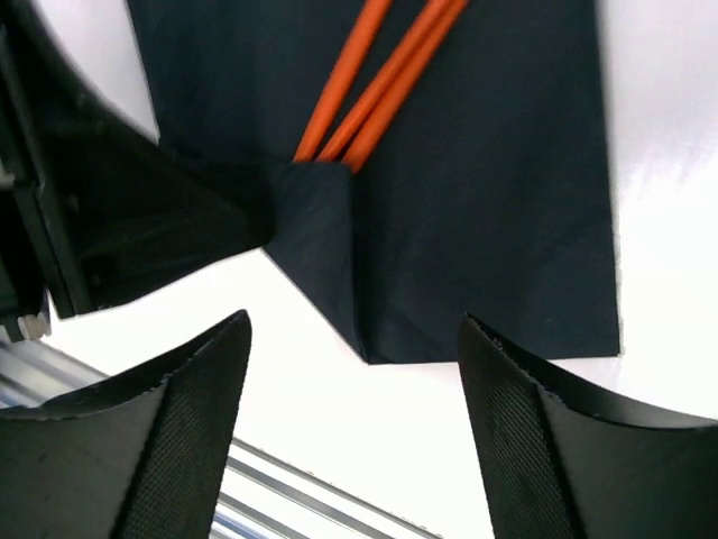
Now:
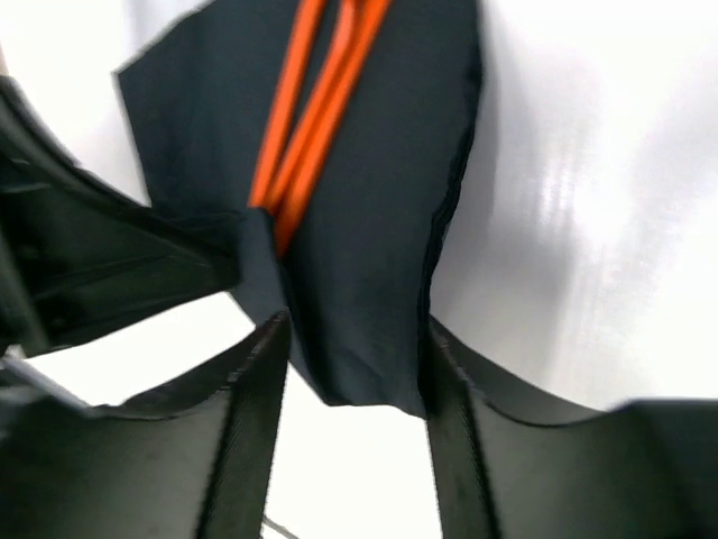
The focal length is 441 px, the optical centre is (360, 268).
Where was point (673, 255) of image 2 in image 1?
out of view
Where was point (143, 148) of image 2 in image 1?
[155, 70]
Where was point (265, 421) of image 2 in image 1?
on the gripper
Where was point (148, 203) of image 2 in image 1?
[159, 135]
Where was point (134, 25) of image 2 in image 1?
out of view
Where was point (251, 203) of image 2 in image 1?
[302, 146]
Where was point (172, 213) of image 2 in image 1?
[193, 152]
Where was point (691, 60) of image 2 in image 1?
out of view
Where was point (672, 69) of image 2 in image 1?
out of view
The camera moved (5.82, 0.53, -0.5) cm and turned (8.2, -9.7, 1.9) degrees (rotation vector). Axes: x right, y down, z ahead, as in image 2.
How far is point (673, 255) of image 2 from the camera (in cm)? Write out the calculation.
Match in image 1: out of view, so can't triangulate
Depth by eye ~ 13.1 cm
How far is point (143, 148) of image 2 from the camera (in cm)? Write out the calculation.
Match in image 1: (155, 70)
Lens distortion: small
Without the rotation = (155, 70) rotated by (-8.2, 9.7, -1.9) degrees = (243, 156)
Disparity in x = 243 - 143 = 100 px
Pixels from centre = 243 - 360 = -117 px
Depth = (focal length * move right - pixels from centre * move ahead) / disparity = (441 * 5.82 - (-117) * (-0.5)) / 100 = (2566.62 - 58.5) / 100 = 2508.12 / 100 = 25.1 cm
